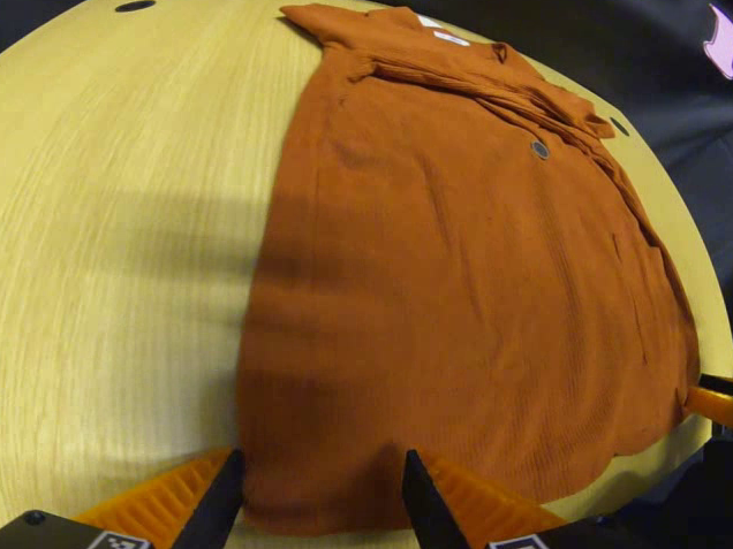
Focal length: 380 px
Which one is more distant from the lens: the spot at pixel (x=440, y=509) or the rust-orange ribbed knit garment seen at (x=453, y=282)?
the rust-orange ribbed knit garment seen at (x=453, y=282)
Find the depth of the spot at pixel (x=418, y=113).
10.1 inches
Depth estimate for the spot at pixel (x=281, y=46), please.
10.5 inches
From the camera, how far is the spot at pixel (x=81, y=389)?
4.4 inches
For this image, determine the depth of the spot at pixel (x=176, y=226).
6.3 inches
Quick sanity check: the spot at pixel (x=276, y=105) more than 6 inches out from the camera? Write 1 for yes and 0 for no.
1
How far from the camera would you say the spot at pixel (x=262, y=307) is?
6.0 inches
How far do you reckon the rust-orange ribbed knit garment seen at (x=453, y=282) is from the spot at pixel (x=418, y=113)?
6.2 inches
